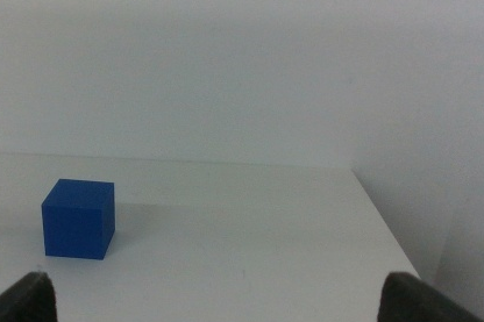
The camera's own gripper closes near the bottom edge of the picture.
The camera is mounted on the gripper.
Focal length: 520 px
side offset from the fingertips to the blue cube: left 4 inches
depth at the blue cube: 17 inches
